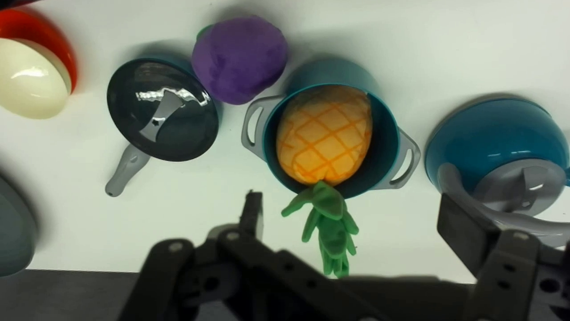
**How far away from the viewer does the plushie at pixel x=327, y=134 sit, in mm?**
247

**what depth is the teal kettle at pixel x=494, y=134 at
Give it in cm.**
28.8

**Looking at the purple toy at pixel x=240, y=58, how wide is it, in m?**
0.079

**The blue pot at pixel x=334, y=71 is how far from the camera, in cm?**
27.0

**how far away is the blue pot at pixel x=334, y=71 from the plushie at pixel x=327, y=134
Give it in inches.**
2.3

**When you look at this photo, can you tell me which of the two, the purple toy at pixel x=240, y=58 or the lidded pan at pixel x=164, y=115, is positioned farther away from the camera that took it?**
lidded pan

